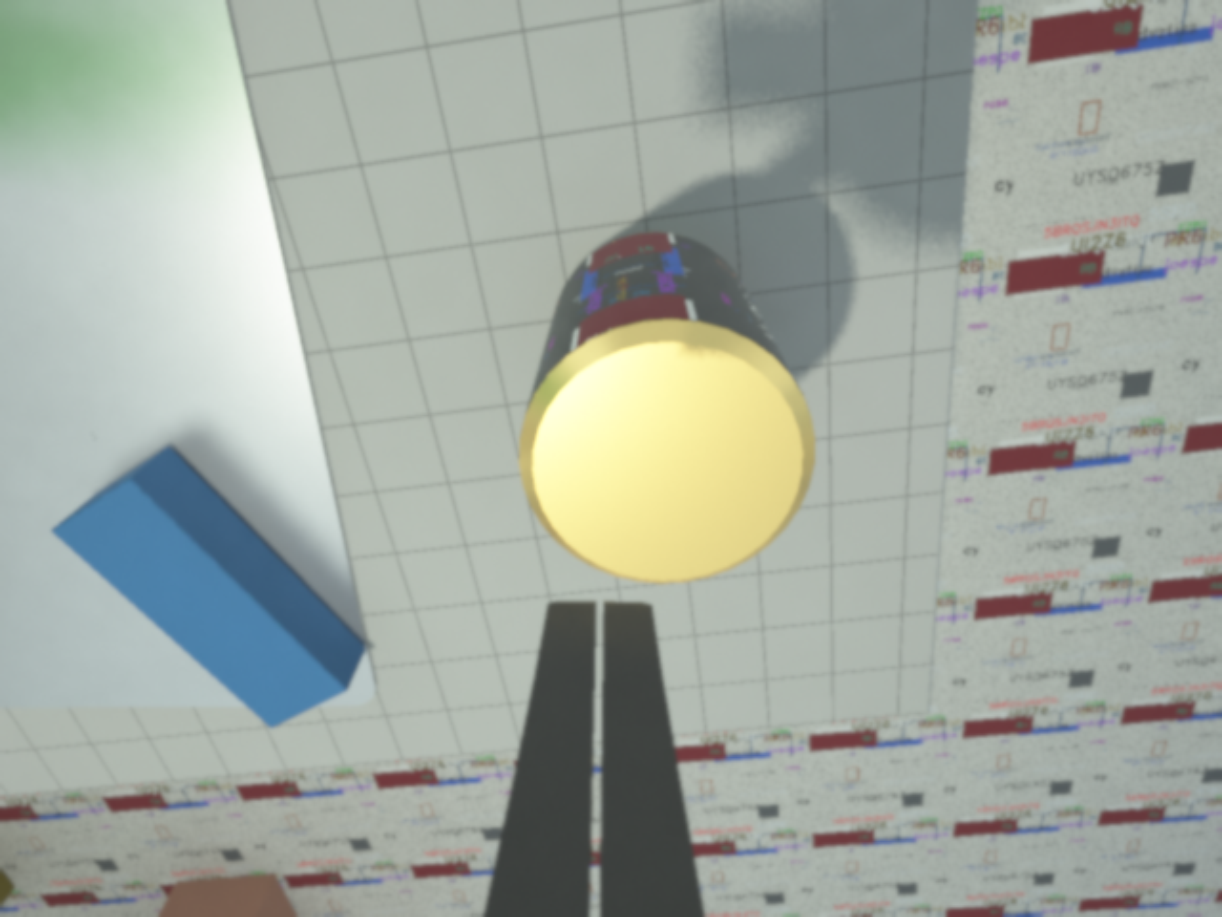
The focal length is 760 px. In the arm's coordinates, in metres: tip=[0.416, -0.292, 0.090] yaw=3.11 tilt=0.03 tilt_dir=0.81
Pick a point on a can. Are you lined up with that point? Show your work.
Can: pixel (663, 417)
Going straight down, the gripper lands at: (609, 398)
Gap right in the image ≈ 0.013 m
Gap up in the image ≈ -0.005 m
Image right, in the arm's axes = (cos(yaw), sin(yaw)) = (cos(3.11), sin(3.11)) = (-1.000, 0.032)
Image up, in the arm's axes = (-sin(yaw), cos(yaw)) = (-0.032, -1.000)
Move = gap right × image right + gap up × image up = 0.013 × (-1.000, 0.032) + (-0.005) × (-0.032, -1.000) = (-0.013, 0.005) m
Goal = tip + move = (0.416, -0.292) + (-0.013, 0.005) = (0.403, -0.287) m
Length of the move = √((-0.013)² + 0.005²) = 0.014 m
Lined up (within 0.02 m)? 0.014 < 0.02, so yes
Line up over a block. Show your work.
Block: pixel (214, 589)
Going straight down, the gripper lands at: (609, 398)
Gap right in the image ≈ -0.158 m
Gap up in the image ≈ -0.120 m
Image right, in the arm's axes = (cos(yaw), sin(yaw)) = (cos(3.11), sin(3.11)) = (-1.000, 0.032)
Image up, in the arm's axes = (-sin(yaw), cos(yaw)) = (-0.032, -1.000)
Move = gap right × image right + gap up × image up = -0.158 × (-1.000, 0.032) + (-0.120) × (-0.032, -1.000) = (0.162, 0.115) m
Goal = tip + move = (0.416, -0.292) + (0.162, 0.115) = (0.578, -0.177) m
Length of the move = √(0.162² + 0.115²) = 0.199 m
Lined up before the move (within 0.02 m)? 0.199 ≥ 0.02, so no
